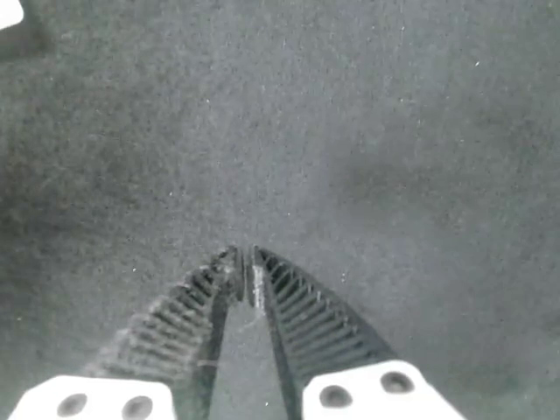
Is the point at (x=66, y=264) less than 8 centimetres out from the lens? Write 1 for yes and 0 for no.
0
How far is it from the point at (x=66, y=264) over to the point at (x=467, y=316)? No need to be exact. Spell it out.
Nineteen centimetres.
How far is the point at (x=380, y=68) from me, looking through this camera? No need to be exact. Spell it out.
Seventeen centimetres.
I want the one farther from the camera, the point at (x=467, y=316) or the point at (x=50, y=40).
The point at (x=467, y=316).
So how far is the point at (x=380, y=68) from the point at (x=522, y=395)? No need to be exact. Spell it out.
Nineteen centimetres.
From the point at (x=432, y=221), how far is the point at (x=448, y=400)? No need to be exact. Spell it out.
Ten centimetres.
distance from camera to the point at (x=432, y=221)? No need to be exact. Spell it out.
Eighteen centimetres.
